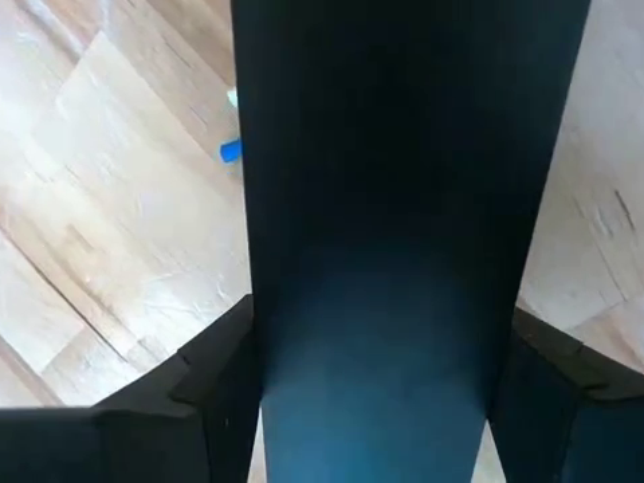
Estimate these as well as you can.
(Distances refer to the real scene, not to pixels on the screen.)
Compute the norm of the vector from the spot at x=462, y=114 to the spot at x=372, y=125.

Roughly 1.4 cm.

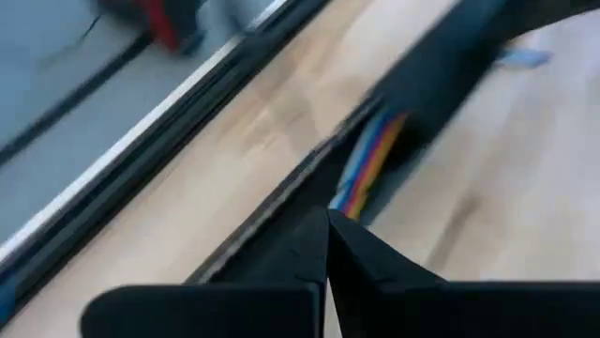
Compute the norm of the vector from the spot at x=241, y=220 to the spot at x=514, y=238.

Roughly 17.5 cm.

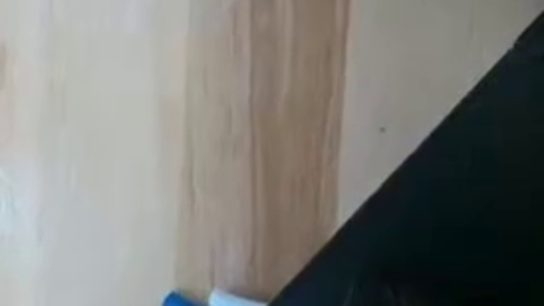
Compute the norm of the vector from the spot at x=118, y=74 to the spot at x=489, y=195.

Roughly 12.1 cm.

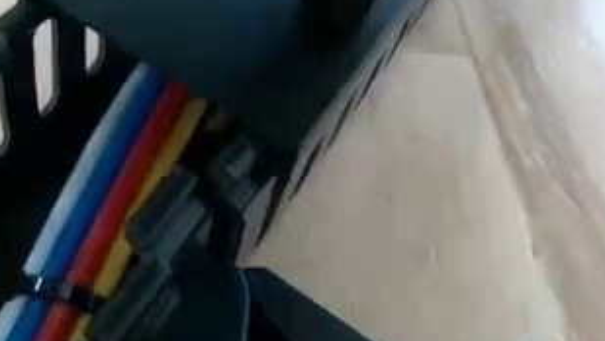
Compute the norm of the vector from the spot at x=500, y=59 to the spot at x=441, y=159.

Roughly 4.4 cm.

